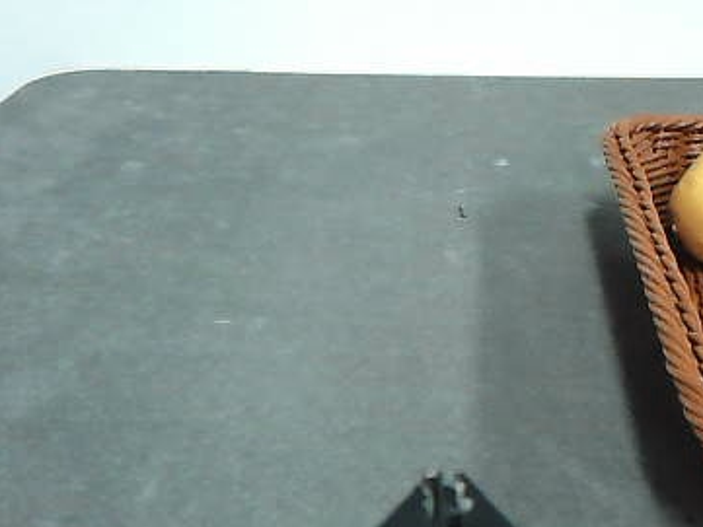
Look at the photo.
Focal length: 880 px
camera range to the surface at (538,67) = 0.754 meters
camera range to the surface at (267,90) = 0.719 meters
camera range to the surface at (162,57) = 0.778 meters
